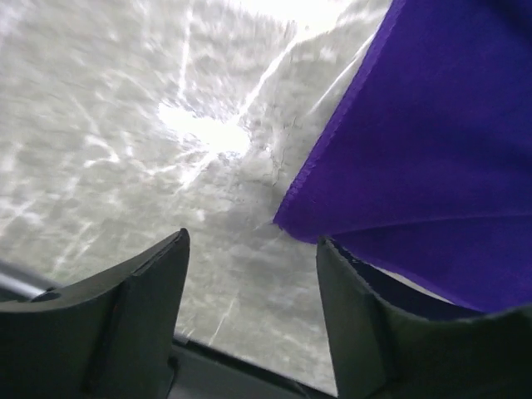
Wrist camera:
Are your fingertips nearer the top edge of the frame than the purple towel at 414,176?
no
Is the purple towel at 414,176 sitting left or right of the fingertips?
right
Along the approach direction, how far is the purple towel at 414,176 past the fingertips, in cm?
4.2 centimetres
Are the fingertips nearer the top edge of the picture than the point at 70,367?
yes
